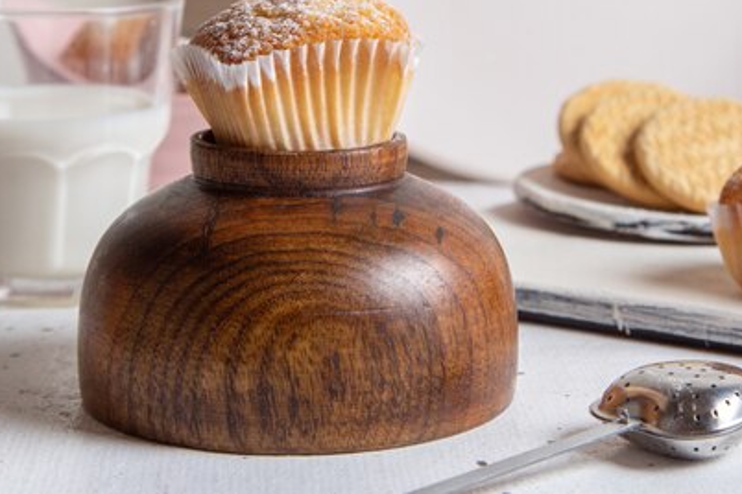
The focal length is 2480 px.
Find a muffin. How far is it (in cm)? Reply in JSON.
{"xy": [301, 69], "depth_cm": 64.8}
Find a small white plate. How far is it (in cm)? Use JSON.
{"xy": [606, 211], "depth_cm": 85.1}
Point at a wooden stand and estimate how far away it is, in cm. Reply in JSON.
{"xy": [298, 308], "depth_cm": 63.8}
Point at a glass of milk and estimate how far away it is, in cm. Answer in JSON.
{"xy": [35, 124], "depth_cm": 79.4}
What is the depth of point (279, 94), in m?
0.652
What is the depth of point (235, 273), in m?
0.643
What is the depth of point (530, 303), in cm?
77.3
